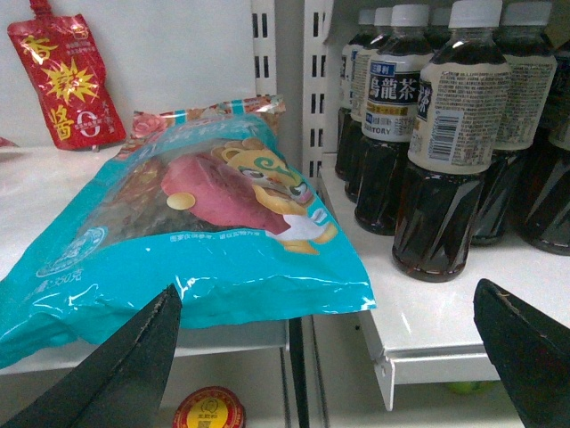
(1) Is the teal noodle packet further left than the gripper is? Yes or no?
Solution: Yes
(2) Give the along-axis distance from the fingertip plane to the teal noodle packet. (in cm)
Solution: 12.9
